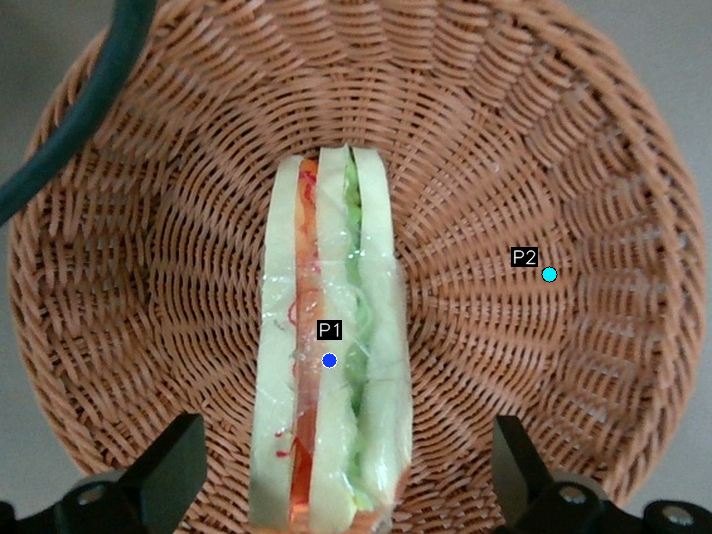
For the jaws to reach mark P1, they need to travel seven millimetres to the left, twenty-one millimetres up and one millimetre forward.
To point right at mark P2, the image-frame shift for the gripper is up.
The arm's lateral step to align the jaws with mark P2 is ninety millimetres to the right.
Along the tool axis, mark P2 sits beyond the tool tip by seventy-eight millimetres.
